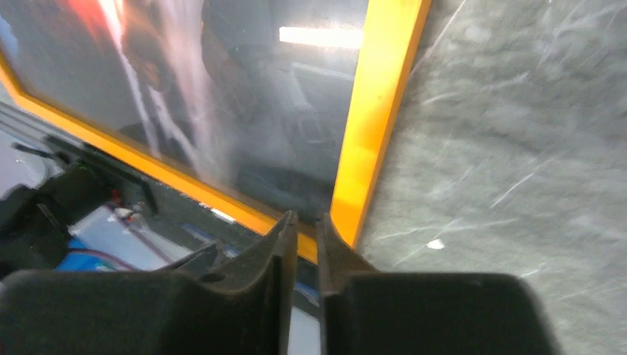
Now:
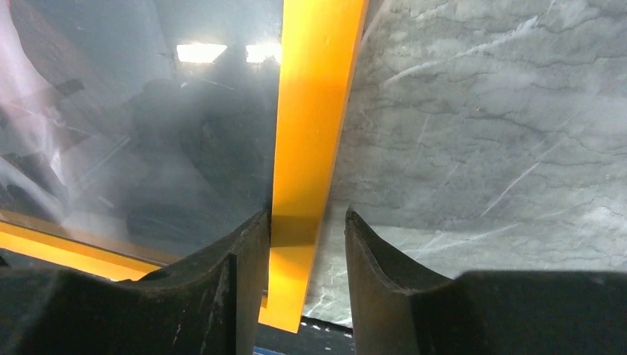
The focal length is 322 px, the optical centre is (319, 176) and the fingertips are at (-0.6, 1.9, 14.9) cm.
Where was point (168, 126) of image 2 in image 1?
[276, 112]
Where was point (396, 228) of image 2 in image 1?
[426, 207]
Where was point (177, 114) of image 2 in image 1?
[283, 105]
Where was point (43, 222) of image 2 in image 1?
[184, 165]
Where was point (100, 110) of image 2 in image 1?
[235, 95]
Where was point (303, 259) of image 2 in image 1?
[350, 227]
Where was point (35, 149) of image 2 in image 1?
[193, 118]
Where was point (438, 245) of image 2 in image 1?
[457, 226]
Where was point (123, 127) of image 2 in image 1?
[247, 108]
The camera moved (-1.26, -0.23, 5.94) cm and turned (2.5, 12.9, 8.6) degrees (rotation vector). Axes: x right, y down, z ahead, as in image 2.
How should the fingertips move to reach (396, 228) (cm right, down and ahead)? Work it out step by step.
Same point in image 1: (426, 207)
Lens distortion: small
Corrected for the turn = (426, 207) rotated by (-2.5, -12.9, -8.6) degrees = (355, 209)
Disparity in x = 355 − 396 = -41 px
Pixels from centre = 355 − 319 = 36 px
Depth = (focal length × move right − pixels from centre × move ahead) / disparity = (322 × (-1.26) − 36 × 5.94) / (-41) = (-405.72 − 213.84) / (-41) = -619.56 / (-41) = 15.1 cm
Right of the camera = (x − centre x) × depth / focal length = (396 − 319) × 15.1 / 322 = 3.6 cm
Down from the camera = (y − centre y) × depth / focal length = (228 − 176) × 15.1 / 322 = 2.4 cm
From the fingertips = (right, down, depth) − fingertips = (3.6, 2.4, 15.1) − (-0.6, 1.9, 14.9) = (4.2, 0.5, 0.2) cm
If I closed now, would that point be between the fingertips? maybe
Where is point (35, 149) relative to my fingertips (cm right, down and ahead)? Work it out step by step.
Same point in image 1: (193, 118)
Lens distortion: small
Corrected for the turn = (193, 118) rotated by (-2.5, -12.9, -8.6) degrees = (93, 154)
Disparity in x = 93 − 35 = 58 px
Pixels from centre = 93 − 319 = -226 px
Depth = (focal length × move right − pixels from centre × move ahead) / disparity = (322 × (-1.26) − (-226) × 5.94) / 58 = (-405.72 − (-1342.44)) / 58 = 936.72 / 58 = 16.2 cm
Right of the camera ≈ -14.5 cm
Down from the camera ≈ -1.3 cm
From the fingertips = (right, down, depth) − fingertips = (-14.5, -1.3, 16.2) − (-0.6, 1.9, 14.9) = (-13.9, -3.2, 1.3) cm
If I closed now, would that point be between the fingertips? no
